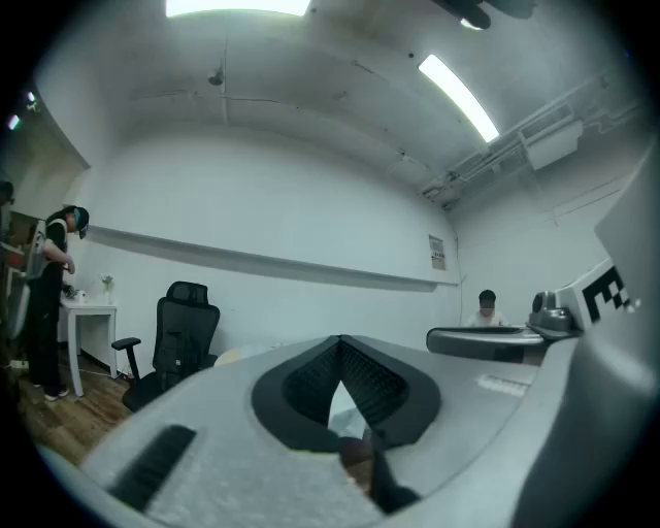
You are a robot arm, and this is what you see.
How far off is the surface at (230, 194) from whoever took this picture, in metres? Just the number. 1.284
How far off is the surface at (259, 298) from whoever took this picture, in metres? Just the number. 1.335
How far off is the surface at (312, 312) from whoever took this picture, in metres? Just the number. 1.491
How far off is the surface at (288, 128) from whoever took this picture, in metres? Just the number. 1.580
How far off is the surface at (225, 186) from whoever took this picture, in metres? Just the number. 1.277
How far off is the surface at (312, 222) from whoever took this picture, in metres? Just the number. 1.548
